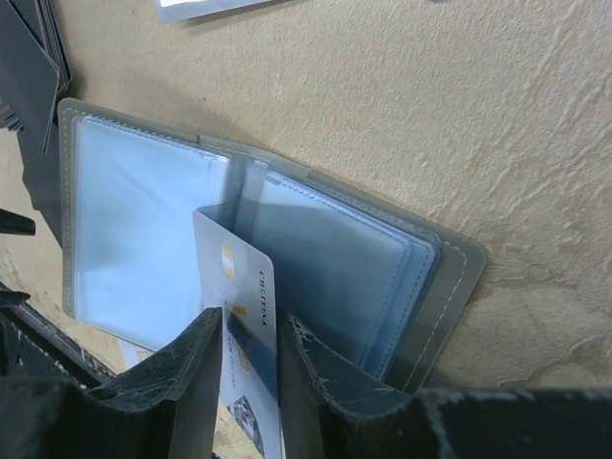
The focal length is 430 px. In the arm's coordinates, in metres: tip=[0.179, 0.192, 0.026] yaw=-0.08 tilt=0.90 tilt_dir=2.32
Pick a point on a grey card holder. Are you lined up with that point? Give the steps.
Grey card holder: pixel (377, 272)
Spot straight below the gripper: (247, 320)
Gap right in the image ≈ 0.039 m
Gap up in the image ≈ 0.023 m
Image right, in the arm's axes = (cos(yaw), sin(yaw)) = (cos(-0.08), sin(-0.08)) = (0.997, -0.080)
Image up, in the arm's axes = (-sin(yaw), cos(yaw)) = (0.080, 0.997)
Move = gap right * image right + gap up * image up = 0.039 * (0.997, -0.080) + 0.023 * (0.080, 0.997) = (0.041, 0.020) m
New position = tip + move = (0.179, 0.192) + (0.041, 0.020) = (0.220, 0.212) m
Distance to move = sqrt(0.041^2 + 0.020^2) = 0.046 m
Lined up (within 0.02 m)? 0.046 >= 0.02, so no
